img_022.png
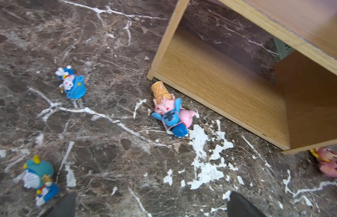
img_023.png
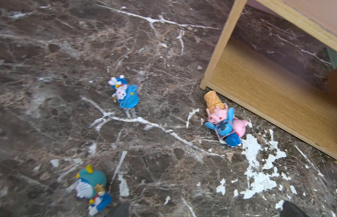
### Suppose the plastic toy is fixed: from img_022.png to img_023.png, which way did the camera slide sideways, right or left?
left

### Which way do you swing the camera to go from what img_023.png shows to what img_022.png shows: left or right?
right

